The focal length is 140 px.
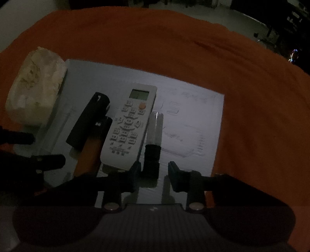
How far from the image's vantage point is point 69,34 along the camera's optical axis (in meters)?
0.389

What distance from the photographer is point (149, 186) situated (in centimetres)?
17.0

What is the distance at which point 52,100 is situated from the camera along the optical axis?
0.210m

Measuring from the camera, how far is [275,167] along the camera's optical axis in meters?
0.205

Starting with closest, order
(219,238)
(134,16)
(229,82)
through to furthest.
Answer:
(219,238) → (229,82) → (134,16)

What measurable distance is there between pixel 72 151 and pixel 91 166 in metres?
0.050

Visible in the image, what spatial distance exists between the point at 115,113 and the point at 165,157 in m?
0.098

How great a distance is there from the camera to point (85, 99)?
0.724 ft

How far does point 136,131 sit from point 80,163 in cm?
8.5

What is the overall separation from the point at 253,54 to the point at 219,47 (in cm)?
12.2

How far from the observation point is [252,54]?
1.075ft

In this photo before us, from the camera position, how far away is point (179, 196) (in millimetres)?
166

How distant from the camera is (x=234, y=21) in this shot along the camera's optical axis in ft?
4.591

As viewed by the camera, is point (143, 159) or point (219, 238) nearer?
point (219, 238)

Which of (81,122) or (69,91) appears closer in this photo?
(81,122)

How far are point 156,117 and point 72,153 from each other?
0.447ft

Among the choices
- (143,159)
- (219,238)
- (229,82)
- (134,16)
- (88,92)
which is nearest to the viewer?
(219,238)

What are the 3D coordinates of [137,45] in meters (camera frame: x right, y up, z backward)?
(-0.051, 0.235, -0.332)

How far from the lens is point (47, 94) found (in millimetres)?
199

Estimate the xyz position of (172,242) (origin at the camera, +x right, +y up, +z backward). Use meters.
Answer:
(0.005, -0.037, -0.040)

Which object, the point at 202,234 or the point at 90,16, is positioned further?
the point at 90,16

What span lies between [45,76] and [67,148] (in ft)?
0.488

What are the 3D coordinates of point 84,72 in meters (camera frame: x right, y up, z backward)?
(-0.145, 0.121, -0.244)
